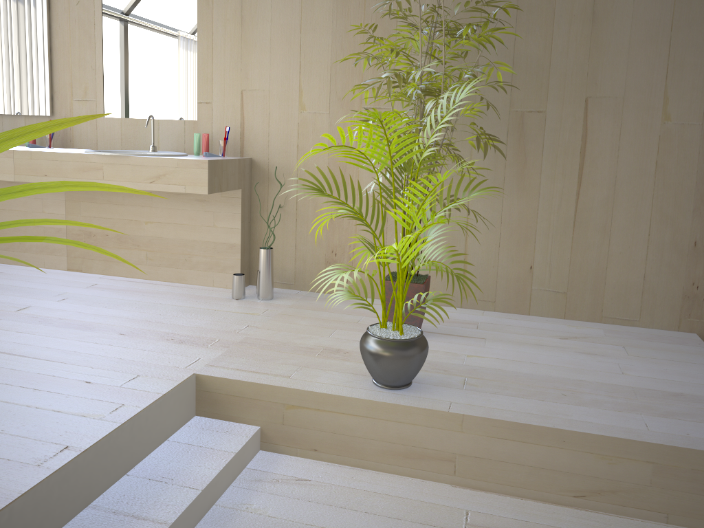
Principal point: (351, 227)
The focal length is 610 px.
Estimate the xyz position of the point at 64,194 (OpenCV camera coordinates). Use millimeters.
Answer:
(-1809, -209, 3827)

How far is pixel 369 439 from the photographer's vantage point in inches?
85.5

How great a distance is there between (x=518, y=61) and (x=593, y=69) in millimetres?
370

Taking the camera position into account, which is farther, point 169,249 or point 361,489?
point 169,249

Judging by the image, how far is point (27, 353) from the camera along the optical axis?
8.07 ft

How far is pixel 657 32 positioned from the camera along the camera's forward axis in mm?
2969

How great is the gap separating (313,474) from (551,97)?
216cm

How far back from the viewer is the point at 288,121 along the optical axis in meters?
3.52

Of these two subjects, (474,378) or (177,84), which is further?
(177,84)

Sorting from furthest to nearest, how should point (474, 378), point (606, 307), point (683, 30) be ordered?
point (606, 307) → point (683, 30) → point (474, 378)

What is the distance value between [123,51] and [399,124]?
247 centimetres

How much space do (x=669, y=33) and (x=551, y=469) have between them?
7.11 ft

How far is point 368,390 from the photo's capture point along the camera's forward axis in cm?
223

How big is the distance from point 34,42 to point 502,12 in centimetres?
289

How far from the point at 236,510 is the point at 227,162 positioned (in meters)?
1.89

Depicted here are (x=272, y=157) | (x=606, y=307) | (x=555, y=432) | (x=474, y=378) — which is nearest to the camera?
(x=555, y=432)

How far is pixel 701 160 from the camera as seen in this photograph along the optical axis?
9.81 feet

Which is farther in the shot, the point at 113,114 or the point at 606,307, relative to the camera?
the point at 113,114

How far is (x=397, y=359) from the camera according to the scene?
7.08 feet

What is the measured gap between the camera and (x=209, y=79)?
362 cm

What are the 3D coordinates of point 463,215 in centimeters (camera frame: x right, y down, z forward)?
(61, -7, 333)

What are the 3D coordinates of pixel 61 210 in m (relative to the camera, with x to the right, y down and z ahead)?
(-1.84, -0.11, 3.85)

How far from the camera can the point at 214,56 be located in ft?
11.8
